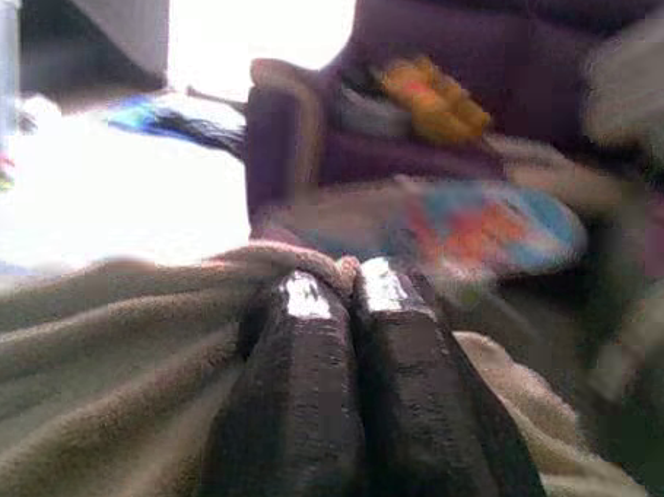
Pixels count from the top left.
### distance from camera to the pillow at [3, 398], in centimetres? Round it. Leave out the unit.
9

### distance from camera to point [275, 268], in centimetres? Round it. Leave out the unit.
11

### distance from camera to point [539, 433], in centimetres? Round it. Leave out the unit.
10

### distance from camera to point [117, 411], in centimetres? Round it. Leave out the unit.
9

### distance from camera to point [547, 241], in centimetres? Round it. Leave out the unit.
119

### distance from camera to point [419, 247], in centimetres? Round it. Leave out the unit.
133

